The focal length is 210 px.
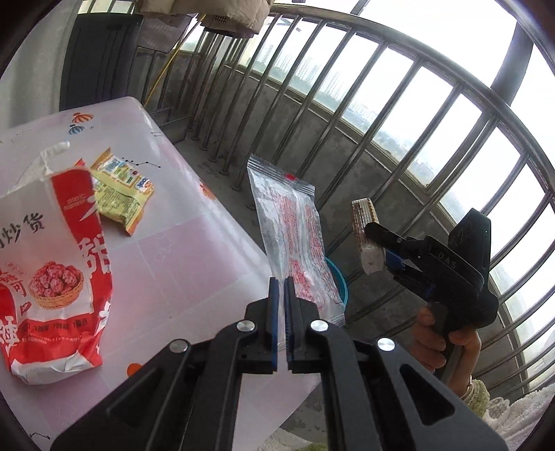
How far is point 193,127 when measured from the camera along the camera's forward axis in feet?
4.304

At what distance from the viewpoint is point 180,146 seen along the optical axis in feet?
3.889

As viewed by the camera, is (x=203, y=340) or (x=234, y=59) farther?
(x=234, y=59)

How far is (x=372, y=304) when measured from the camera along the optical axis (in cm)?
81.4

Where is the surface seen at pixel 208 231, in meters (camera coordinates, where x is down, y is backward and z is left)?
(-0.003, -0.268, 0.090)

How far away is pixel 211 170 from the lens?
3.749 feet

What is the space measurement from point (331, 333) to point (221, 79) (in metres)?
1.398

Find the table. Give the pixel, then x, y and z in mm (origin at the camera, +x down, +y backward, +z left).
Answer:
(180, 250), at (19, -231, 113)

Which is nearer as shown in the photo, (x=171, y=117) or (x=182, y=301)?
(x=182, y=301)

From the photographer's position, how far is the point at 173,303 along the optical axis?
0.616ft

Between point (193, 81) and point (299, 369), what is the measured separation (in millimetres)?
1726

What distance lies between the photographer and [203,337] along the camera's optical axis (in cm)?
18.0

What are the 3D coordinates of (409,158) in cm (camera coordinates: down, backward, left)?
(-23.9, -55.1, -41.8)

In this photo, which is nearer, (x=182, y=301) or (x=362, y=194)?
(x=182, y=301)

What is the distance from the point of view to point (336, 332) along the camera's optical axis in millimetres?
69

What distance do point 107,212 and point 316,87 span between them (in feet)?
2.565

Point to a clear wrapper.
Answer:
(295, 229)

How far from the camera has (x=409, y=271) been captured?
183mm

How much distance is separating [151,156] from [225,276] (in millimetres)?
256
